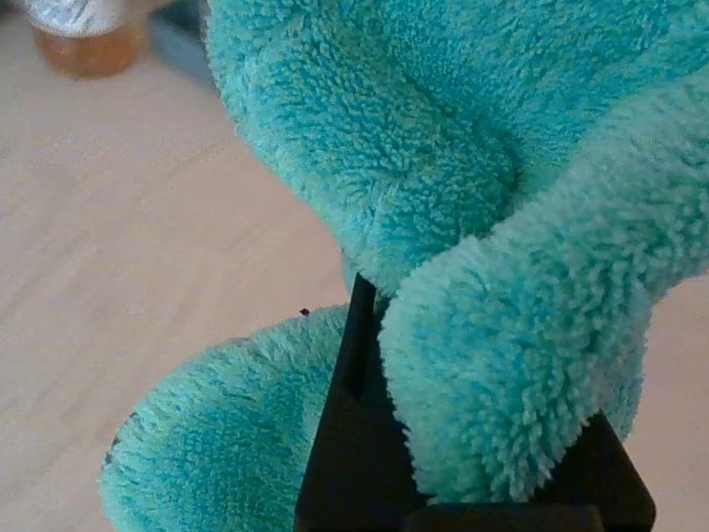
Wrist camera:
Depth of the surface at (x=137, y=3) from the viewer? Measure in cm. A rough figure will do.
42
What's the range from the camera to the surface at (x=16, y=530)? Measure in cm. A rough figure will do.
23
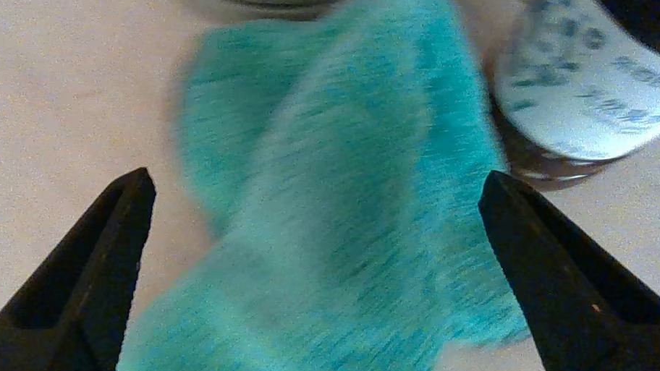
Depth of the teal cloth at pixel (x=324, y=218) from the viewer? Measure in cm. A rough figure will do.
14
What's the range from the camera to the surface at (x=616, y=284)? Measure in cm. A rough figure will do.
9
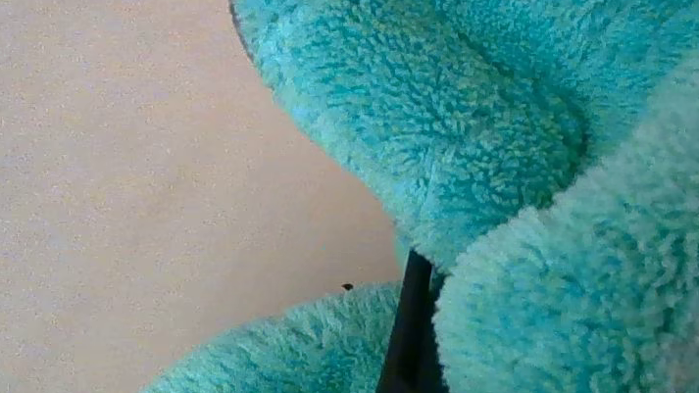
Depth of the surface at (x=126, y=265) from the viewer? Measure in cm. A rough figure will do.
18
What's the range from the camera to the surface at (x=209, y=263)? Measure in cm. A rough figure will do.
17
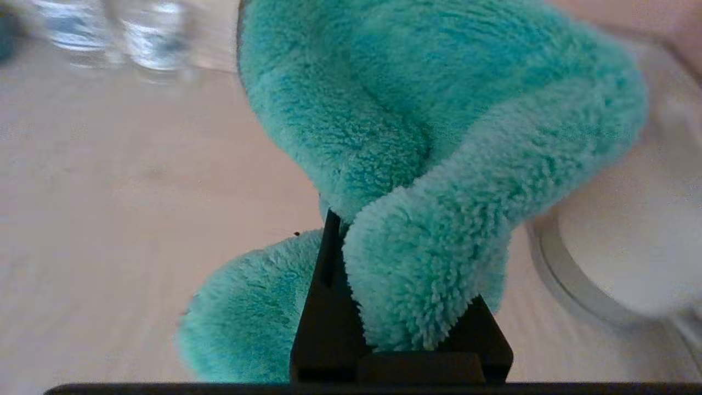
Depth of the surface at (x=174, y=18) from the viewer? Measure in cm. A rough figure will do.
41
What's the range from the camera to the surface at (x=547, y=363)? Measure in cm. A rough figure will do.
34
